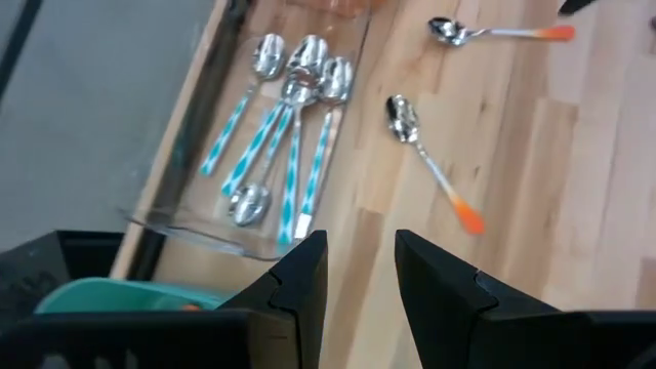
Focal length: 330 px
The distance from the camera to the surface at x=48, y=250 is 64.0 centimetres.
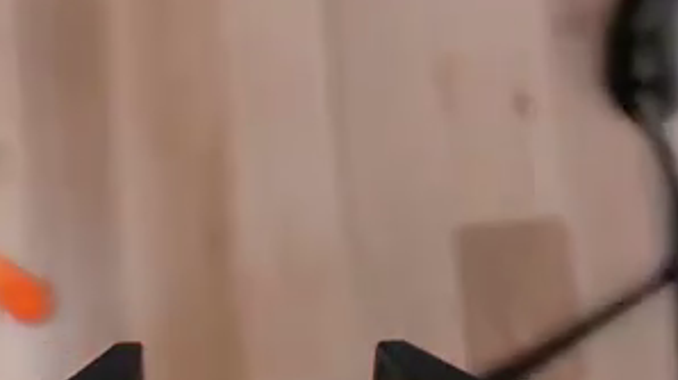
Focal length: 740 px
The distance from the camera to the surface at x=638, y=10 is 32.8 centimetres.
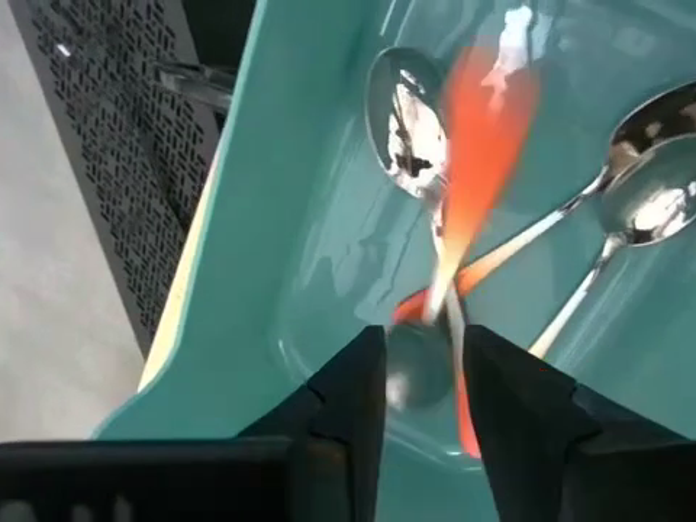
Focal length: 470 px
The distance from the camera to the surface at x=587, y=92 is 18.0 centimetres.
